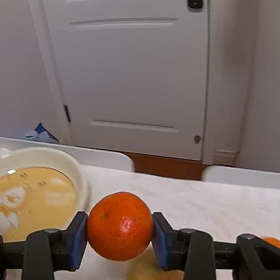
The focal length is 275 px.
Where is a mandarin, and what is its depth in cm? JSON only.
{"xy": [120, 225], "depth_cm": 12.0}
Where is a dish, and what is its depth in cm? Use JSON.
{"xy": [73, 167], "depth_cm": 38.7}
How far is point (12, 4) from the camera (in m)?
1.012
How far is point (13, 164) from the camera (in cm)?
42.5
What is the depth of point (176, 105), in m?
1.275
